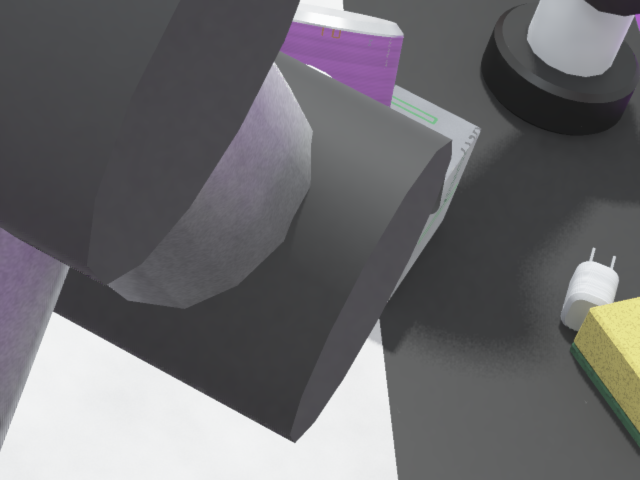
What depth does the camera see the spot at pixel (x=501, y=139) at, in inches? Answer in JSON. Answer: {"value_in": 50}
Which is further off, the plug at (x=588, y=291) or the spot at pixel (x=5, y=192)? Answer in JSON. Answer: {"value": "plug at (x=588, y=291)"}
Work out how far the spot at pixel (x=616, y=283) is from the camera's viewpoint. [inches] Answer in JSON. Answer: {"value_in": 46}
Camera-to-spot at pixel (x=452, y=171) range, in inches? Answer in JSON. Answer: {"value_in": 44}
